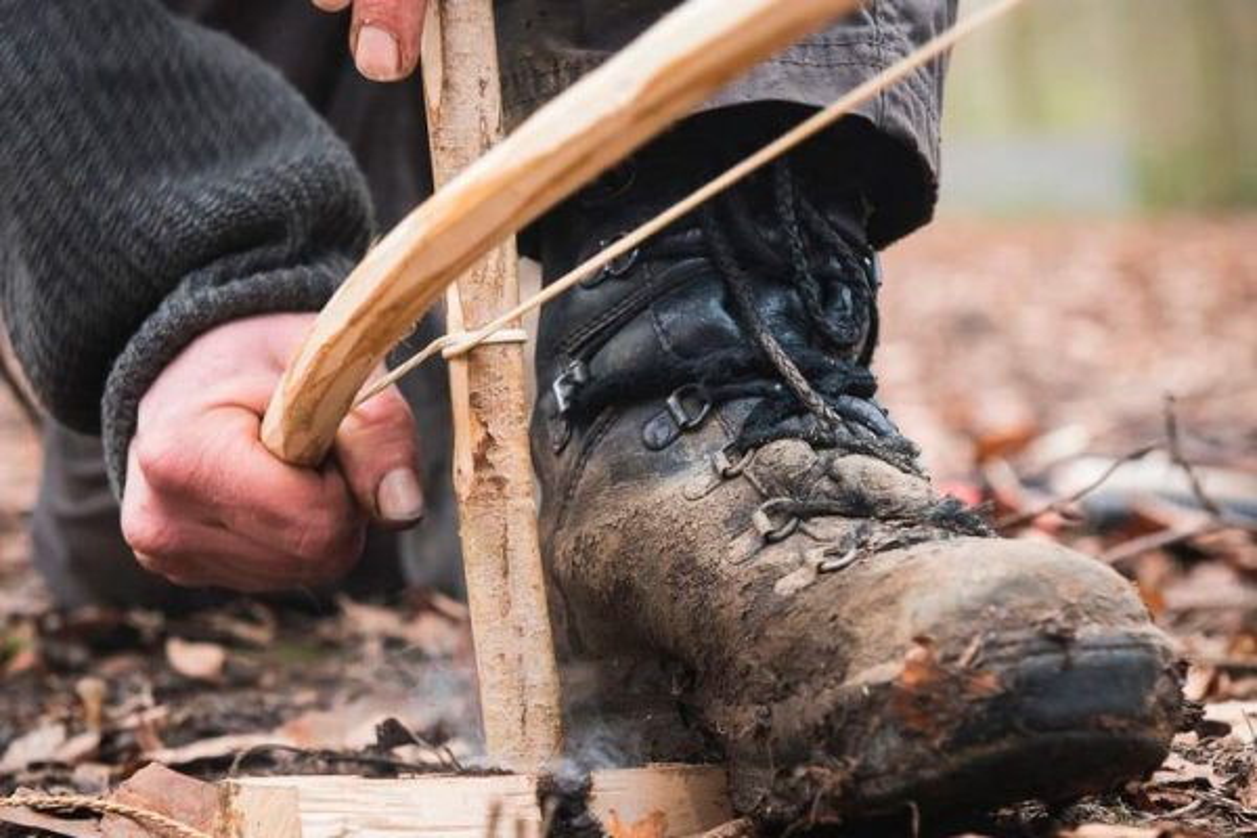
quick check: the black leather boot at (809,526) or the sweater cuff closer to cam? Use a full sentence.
Of the sweater cuff and the black leather boot at (809,526), the one nearer the lens is the black leather boot.
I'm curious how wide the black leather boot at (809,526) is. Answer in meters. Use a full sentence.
The width of the black leather boot at (809,526) is 0.097 m.
